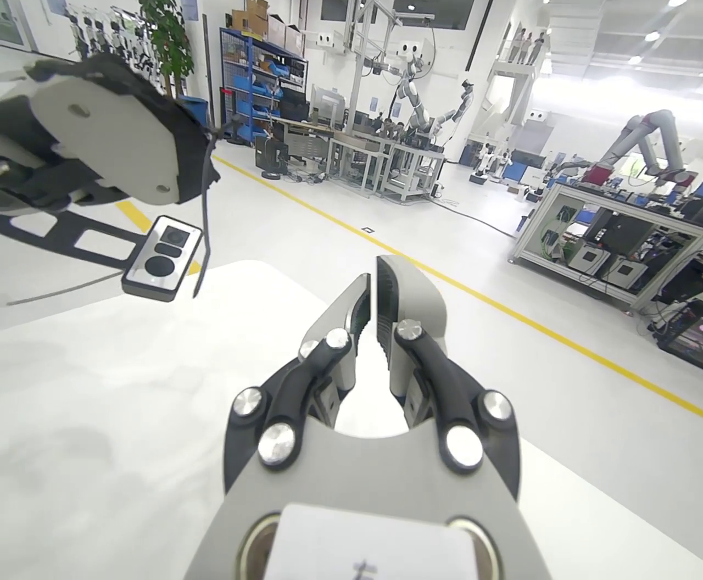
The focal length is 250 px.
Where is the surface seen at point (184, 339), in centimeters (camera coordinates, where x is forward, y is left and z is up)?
(38.0, 29.3, -10.5)

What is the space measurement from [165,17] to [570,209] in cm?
601.6

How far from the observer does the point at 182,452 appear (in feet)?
0.876

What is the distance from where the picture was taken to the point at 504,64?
16.209ft

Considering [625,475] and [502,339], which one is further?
[502,339]

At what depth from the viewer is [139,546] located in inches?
8.14

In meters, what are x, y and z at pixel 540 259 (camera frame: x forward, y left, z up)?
(2.652, -1.827, 0.129)

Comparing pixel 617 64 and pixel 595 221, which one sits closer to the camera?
pixel 595 221

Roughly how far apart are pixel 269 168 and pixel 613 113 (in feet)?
20.632

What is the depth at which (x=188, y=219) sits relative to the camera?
1929mm

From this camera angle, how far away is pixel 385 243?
2.498 meters

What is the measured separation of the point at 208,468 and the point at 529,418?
1387 mm

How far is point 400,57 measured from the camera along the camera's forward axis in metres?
3.404

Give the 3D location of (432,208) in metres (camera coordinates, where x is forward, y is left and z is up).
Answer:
(4.021, -0.984, 1.034)

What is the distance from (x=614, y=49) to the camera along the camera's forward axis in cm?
440.5

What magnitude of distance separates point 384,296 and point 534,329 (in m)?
2.106

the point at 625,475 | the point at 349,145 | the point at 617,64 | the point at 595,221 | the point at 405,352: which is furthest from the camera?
the point at 617,64

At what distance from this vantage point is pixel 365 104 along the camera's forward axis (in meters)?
4.286

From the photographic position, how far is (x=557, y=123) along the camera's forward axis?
5.168 metres

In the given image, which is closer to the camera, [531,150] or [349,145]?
[349,145]

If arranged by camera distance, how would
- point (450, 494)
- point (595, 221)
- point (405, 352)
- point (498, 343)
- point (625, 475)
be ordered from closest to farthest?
1. point (450, 494)
2. point (405, 352)
3. point (625, 475)
4. point (498, 343)
5. point (595, 221)

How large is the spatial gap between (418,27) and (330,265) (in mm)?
4524

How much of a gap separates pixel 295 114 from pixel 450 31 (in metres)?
3.706
